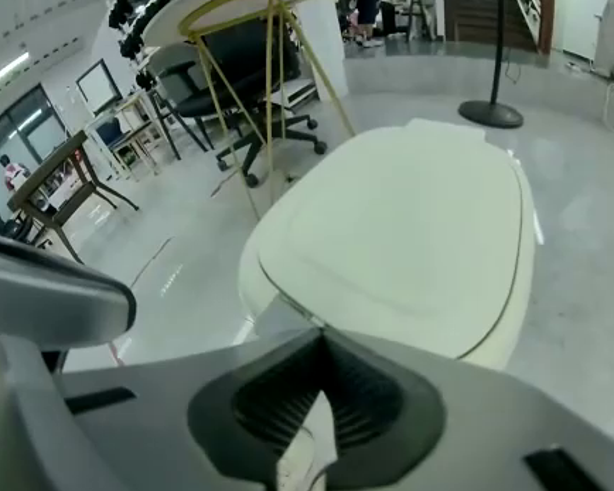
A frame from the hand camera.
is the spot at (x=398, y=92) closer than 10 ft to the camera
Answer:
Yes
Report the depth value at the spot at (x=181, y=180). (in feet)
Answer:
4.4 ft
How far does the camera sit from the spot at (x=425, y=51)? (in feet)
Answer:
3.9 ft
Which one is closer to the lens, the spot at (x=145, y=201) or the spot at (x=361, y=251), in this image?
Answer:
The spot at (x=361, y=251)
